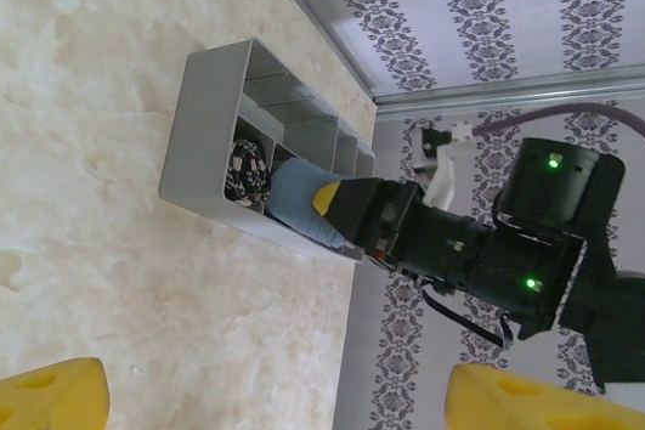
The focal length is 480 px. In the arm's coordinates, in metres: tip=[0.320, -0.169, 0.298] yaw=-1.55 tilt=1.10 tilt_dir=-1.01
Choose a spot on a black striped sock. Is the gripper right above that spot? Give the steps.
Black striped sock: at (247, 170)
Where the gripper would land: left of the image
Offset right in the image ≈ 0.267 m
Offset up in the image ≈ 0.077 m
Image right, in the arm's axes = (cos(yaw), sin(yaw)) = (cos(-1.55), sin(-1.55)) = (0.021, -1.000)
Image up, in the arm's axes = (-sin(yaw), cos(yaw)) = (1.000, 0.021)
Move = offset right · image right + offset up · image up = 0.267 · (0.021, -1.000) + 0.077 · (1.000, 0.021) = (0.083, -0.265) m
New position = tip + move = (0.320, -0.169) + (0.083, -0.265) = (0.403, -0.434) m
Length of the move = √(0.083² + (-0.265)²) = 0.278 m
Lined up (within 0.02 m)? 0.278 ≥ 0.02, so no
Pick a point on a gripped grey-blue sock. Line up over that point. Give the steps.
Gripped grey-blue sock: at (294, 203)
Where the gripper would land: left of the image
Offset right in the image ≈ 0.316 m
Offset up in the image ≈ 0.050 m
Image right, in the arm's axes = (cos(yaw), sin(yaw)) = (cos(-1.55), sin(-1.55)) = (0.021, -1.000)
Image up, in the arm's axes = (-sin(yaw), cos(yaw)) = (1.000, 0.021)
Move = offset right · image right + offset up · image up = 0.316 · (0.021, -1.000) + 0.050 · (1.000, 0.021) = (0.057, -0.315) m
New position = tip + move = (0.320, -0.169) + (0.057, -0.315) = (0.377, -0.484) m
Length of the move = √(0.057² + (-0.315)²) = 0.320 m
Lined up to begin with (within 0.02 m)? 0.320 ≥ 0.02, so no
